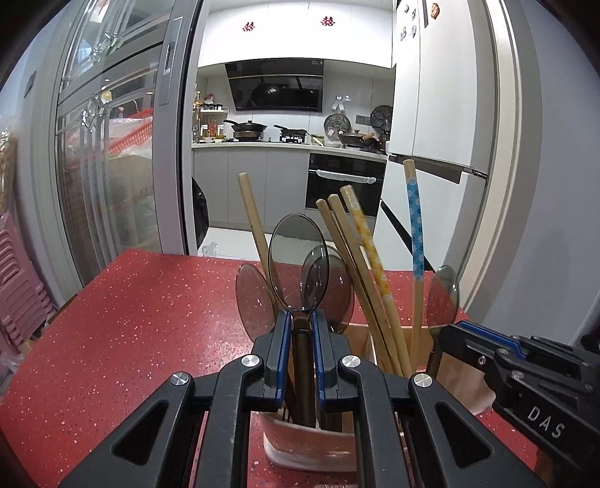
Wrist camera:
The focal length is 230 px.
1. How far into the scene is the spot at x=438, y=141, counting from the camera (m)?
Looks like 0.533 meters.
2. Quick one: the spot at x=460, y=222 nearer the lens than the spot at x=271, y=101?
Yes
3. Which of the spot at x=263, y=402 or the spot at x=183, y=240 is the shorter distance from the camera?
Going with the spot at x=263, y=402.
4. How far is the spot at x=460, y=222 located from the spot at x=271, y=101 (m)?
That's roughly 2.139 meters.
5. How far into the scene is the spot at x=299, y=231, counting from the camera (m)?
The spot at x=299, y=231 sits about 0.140 meters away.
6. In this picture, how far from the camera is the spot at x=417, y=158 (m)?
Estimated at 0.711 meters.
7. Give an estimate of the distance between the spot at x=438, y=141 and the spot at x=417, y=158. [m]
Looks like 0.180 meters.
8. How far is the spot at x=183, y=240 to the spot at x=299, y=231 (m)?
About 0.432 meters.
